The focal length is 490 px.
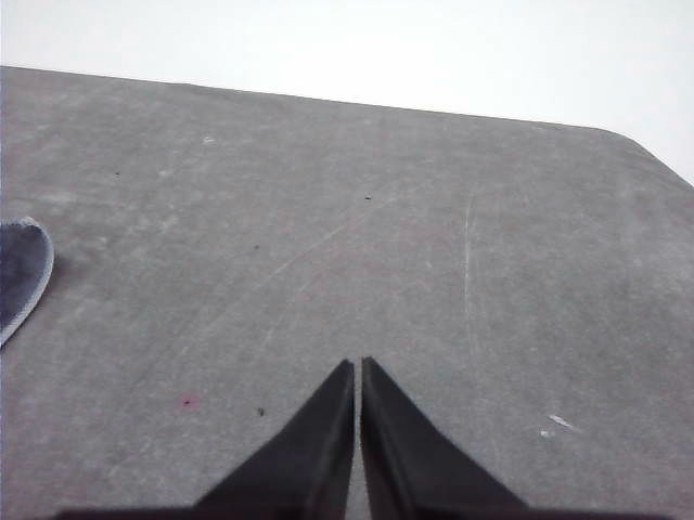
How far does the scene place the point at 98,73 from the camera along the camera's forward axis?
66.7 centimetres

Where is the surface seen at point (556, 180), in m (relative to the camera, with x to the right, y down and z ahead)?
(0.219, -0.085, 0.538)

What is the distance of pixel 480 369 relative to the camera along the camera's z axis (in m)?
0.29

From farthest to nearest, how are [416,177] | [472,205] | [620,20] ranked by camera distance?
[620,20] → [416,177] → [472,205]

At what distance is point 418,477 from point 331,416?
0.081 feet

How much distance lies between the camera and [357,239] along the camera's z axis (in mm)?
391

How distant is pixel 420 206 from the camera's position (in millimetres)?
452

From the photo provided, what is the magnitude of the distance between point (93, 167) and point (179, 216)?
120 millimetres

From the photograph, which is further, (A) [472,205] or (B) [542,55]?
(B) [542,55]

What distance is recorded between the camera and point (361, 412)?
107 millimetres

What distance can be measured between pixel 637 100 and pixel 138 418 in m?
0.72

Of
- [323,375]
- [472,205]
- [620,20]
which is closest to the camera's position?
[323,375]

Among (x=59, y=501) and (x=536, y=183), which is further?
(x=536, y=183)

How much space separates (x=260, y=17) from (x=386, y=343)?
1.661ft

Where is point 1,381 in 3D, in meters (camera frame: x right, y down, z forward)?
(-0.177, 0.062, 0.245)

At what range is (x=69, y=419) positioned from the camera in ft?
0.76

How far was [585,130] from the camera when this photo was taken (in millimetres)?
702

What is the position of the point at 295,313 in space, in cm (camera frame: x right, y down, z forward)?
(-3.9, 3.5, 31.0)

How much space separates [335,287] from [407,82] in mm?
429

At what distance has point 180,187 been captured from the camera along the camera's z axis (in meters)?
0.43

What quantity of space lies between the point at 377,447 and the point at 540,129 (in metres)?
0.68

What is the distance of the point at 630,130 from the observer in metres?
0.70

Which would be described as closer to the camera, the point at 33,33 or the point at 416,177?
the point at 416,177
